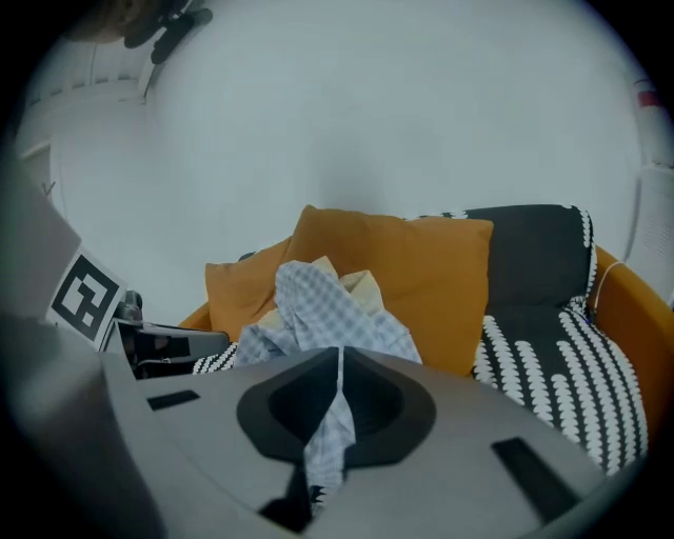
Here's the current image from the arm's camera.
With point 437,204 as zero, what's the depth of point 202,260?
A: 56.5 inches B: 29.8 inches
B
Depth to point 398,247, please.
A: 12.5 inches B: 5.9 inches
A
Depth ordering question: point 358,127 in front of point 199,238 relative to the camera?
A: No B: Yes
B
